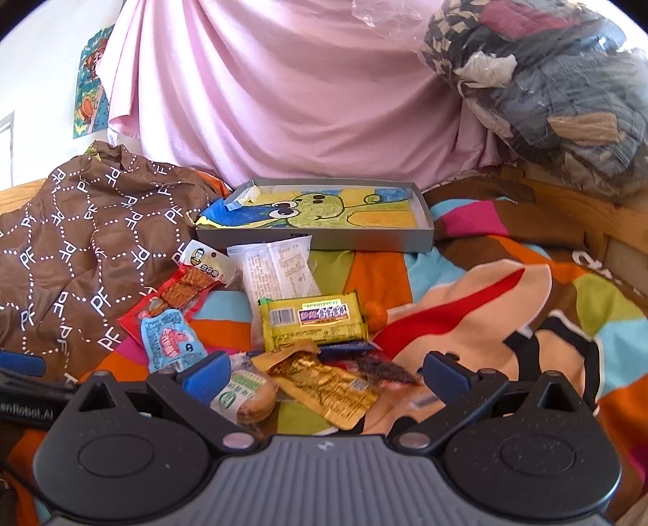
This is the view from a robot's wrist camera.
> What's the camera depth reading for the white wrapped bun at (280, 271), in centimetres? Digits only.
34
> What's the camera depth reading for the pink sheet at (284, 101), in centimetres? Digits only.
57
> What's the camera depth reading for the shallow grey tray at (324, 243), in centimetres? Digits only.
40
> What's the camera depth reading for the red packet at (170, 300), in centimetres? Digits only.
34
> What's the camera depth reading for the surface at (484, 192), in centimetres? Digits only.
45
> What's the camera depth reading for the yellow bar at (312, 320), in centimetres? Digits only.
30
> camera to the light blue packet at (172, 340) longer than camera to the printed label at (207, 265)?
No.
